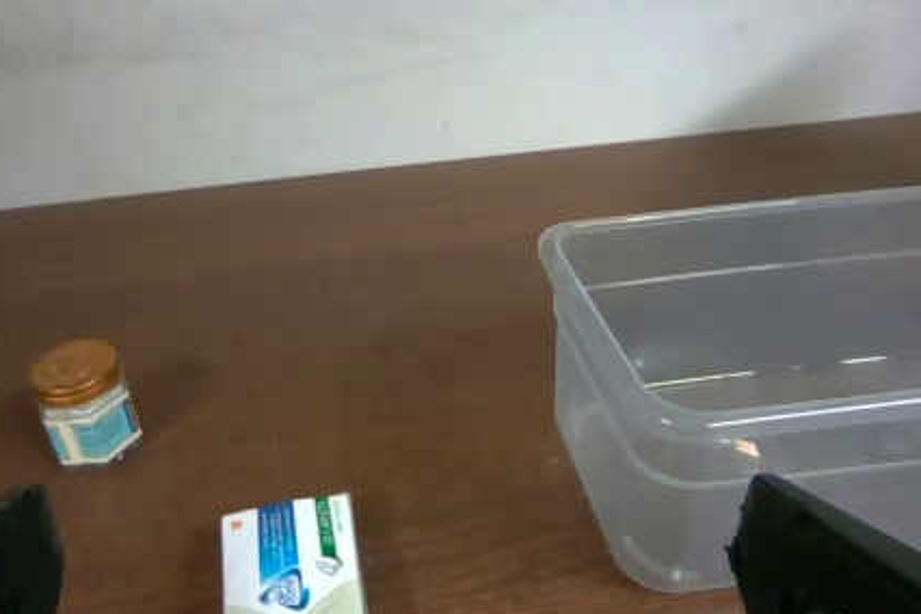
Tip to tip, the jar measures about 5.9 centimetres.
